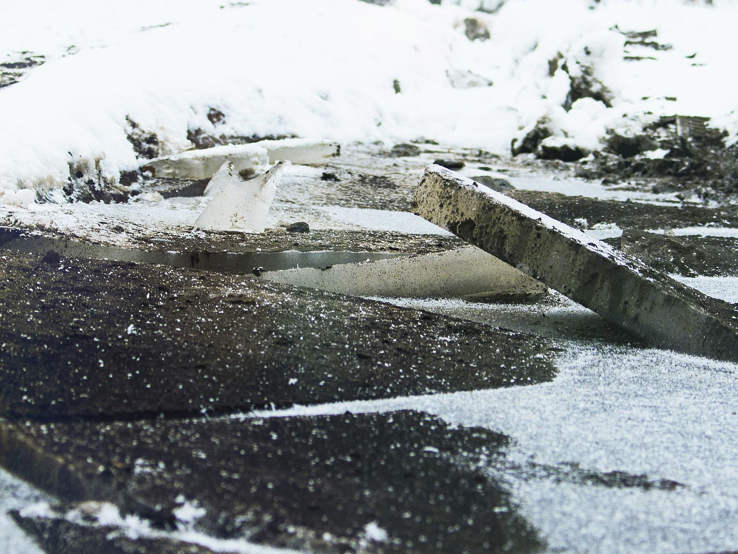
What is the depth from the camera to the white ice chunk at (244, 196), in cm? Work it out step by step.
Opposite edges: (196, 227), (283, 163)
Actual size across the view ≈ 37.9 cm
Size in pixels = √((283 − 196)² + (227 − 163)²) = 108 px
Focal length ≈ 860 px
Depth = focal length × actual size ÷ size in pixels = 860 × 37.9 ÷ 108 = 301.8 cm
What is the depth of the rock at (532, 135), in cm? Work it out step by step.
Opposite edges: (510, 151), (551, 120)
Actual size across the view ≈ 31.3 cm
Size in pixels = √((551 − 510)² + (151 − 120)²) = 51 px
Depth = focal length × actual size ÷ size in pixels = 860 × 31.3 ÷ 51 = 527.8 cm
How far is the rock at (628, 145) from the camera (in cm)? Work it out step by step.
Opposite edges: (607, 144), (656, 147)
Actual size across the view ≈ 28.4 cm
Size in pixels = √((656 − 607)² + (147 − 144)²) = 49 px
Depth = focal length × actual size ÷ size in pixels = 860 × 28.4 ÷ 49 = 498.4 cm
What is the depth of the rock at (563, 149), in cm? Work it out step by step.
Opposite edges: (539, 146), (590, 153)
Actual size across the view ≈ 30.3 cm
Size in pixels = √((590 − 539)² + (153 − 146)²) = 51 px
Depth = focal length × actual size ÷ size in pixels = 860 × 30.3 ÷ 51 = 510.9 cm
